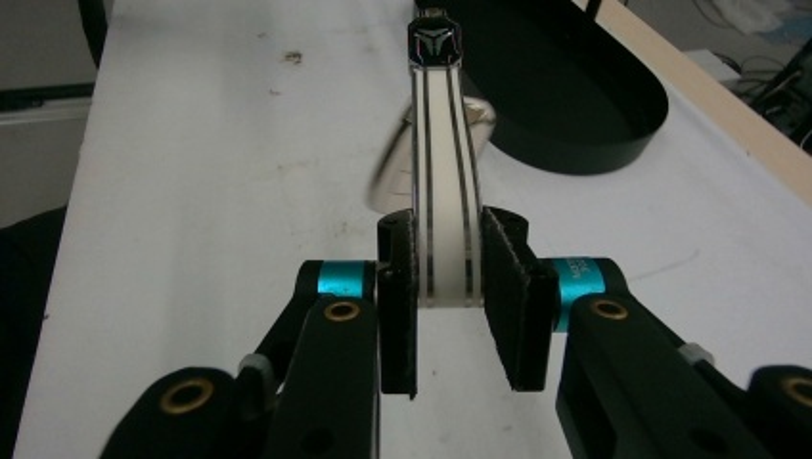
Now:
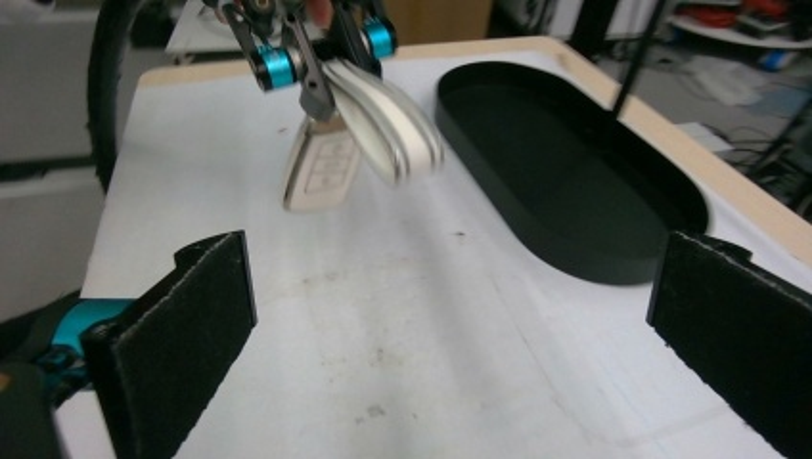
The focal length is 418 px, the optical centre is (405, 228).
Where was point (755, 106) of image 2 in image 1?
[774, 33]
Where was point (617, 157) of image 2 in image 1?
[591, 61]
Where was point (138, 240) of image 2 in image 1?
[125, 132]
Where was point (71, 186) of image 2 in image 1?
[70, 113]
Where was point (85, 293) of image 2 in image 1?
[78, 176]
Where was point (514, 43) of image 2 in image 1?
out of view
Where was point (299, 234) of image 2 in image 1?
[275, 128]
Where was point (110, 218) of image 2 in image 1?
[97, 113]
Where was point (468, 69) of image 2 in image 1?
out of view
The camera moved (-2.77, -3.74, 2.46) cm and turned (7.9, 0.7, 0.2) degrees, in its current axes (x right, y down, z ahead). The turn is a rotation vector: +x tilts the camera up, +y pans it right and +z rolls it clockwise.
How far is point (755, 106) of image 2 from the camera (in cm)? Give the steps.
Same point in image 1: (774, 33)
Lens distortion: small
With the camera's turn undone = (774, 33) rotated by (-7.9, -0.7, -0.2) degrees = (746, 100)
Shift in x = 746 - 755 = -9 px, too small to triangulate
Estimated depth ~ 196.5 cm
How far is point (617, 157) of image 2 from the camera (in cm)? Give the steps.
Same point in image 1: (591, 61)
Lens distortion: small
With the camera's turn undone = (591, 61) rotated by (-7.9, -0.7, -0.2) degrees = (577, 125)
Shift in x = 577 - 617 = -40 px
Pixels from centre = 577 - 405 = 172 px
Depth = (focal length * move right - pixels from centre * move ahead) / shift = (418 * (-2.77) - 172 * 2.46) / (-40) = (-1157.86 - 423.12) / (-40) = -1580.98 / (-40) = 39.5 cm
